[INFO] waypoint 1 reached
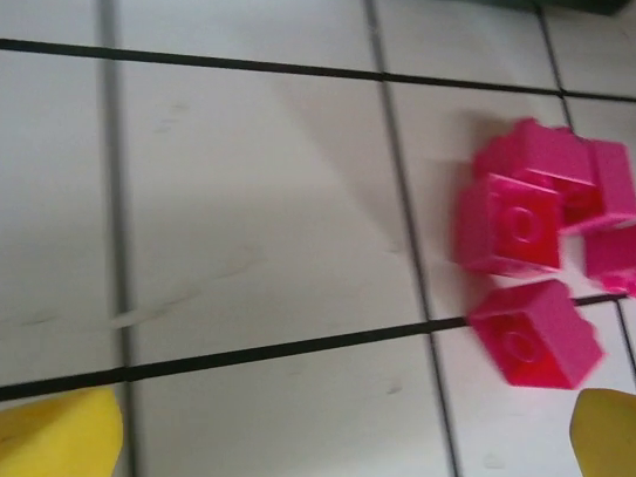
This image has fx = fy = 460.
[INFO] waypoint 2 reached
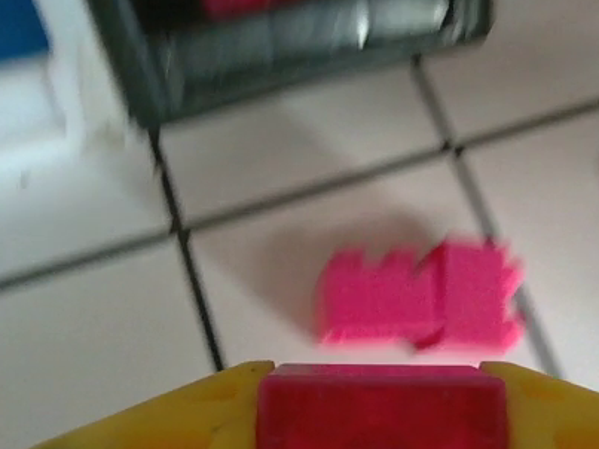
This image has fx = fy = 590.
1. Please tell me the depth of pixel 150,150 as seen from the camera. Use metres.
Looking through the camera, pixel 150,150 is about 0.203 metres away.
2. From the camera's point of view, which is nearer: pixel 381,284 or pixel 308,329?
The nearer to the camera, of pixel 381,284 and pixel 308,329, is pixel 381,284.
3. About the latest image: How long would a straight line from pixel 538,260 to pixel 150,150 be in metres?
As the crow flies, pixel 538,260 to pixel 150,150 is 0.139 metres.
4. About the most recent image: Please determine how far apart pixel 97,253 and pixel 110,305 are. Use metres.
As the crow flies, pixel 97,253 to pixel 110,305 is 0.017 metres.
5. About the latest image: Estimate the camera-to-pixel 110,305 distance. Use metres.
From the lens, pixel 110,305 is about 0.188 metres away.
